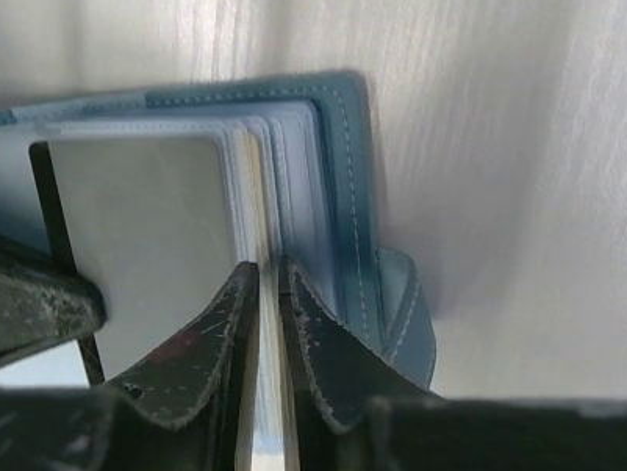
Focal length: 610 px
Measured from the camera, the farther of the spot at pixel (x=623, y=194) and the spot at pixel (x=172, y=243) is the spot at pixel (x=172, y=243).
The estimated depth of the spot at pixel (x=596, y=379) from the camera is one hundred forty-one millimetres.
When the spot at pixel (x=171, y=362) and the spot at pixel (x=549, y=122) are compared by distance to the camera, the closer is the spot at pixel (x=171, y=362).
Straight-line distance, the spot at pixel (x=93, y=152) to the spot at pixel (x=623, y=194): one hundred twenty-five millimetres.
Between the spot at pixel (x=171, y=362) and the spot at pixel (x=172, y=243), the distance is seventy-seven millimetres.
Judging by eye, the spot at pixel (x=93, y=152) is one hundred fifty-seven millimetres from the camera.
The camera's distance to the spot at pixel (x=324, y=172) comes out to one hundred forty-one millimetres.
